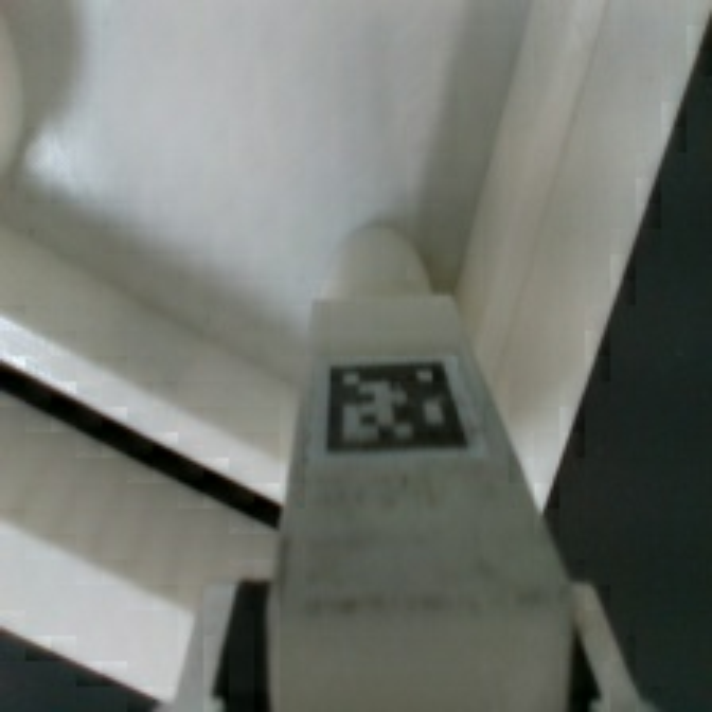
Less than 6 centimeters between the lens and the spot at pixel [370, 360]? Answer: no
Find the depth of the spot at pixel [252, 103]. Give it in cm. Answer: approx. 13.1 centimeters
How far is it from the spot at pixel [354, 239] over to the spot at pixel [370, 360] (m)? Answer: approx. 0.050 meters
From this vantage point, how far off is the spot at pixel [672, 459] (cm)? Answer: approx. 15.9 centimeters
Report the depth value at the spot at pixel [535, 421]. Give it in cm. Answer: approx. 12.3 centimeters
